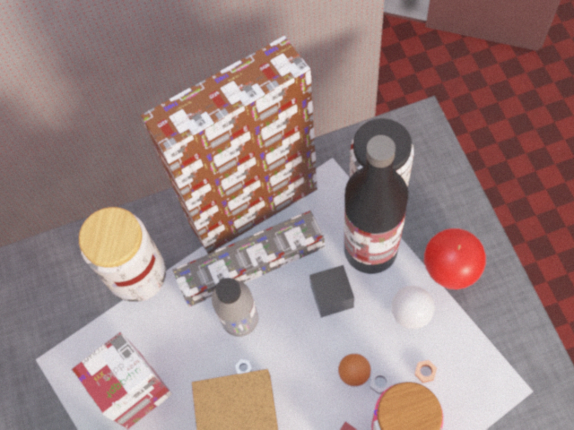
Operator: Tell me the distance between the box located at (121, 382) and the ball located at (413, 307).
Robot: 0.37 metres
Operator: Find out if the box located at (121, 382) is farther than 2 metres from the camera
Robot: No
Operator: distance from camera to the cube located at (332, 291)?
Robot: 1.05 metres
Operator: From this vantage point, how far off is the ball located at (413, 307)?
Robot: 1.03 metres
